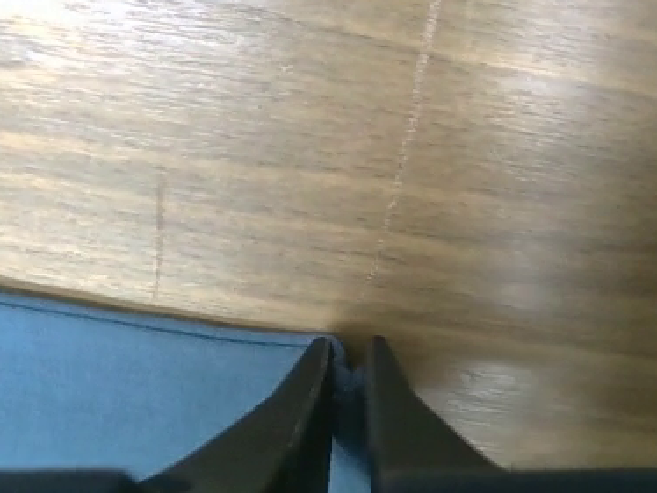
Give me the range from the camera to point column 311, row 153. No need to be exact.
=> Maybe 0.14 m.
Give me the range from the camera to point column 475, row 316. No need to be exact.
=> Maybe 0.15 m.
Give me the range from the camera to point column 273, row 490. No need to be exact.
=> Maybe 0.08 m.
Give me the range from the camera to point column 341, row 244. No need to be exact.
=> Maybe 0.15 m.
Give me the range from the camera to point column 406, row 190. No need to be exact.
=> Maybe 0.14 m.
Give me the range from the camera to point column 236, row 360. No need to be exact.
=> Maybe 0.16 m.
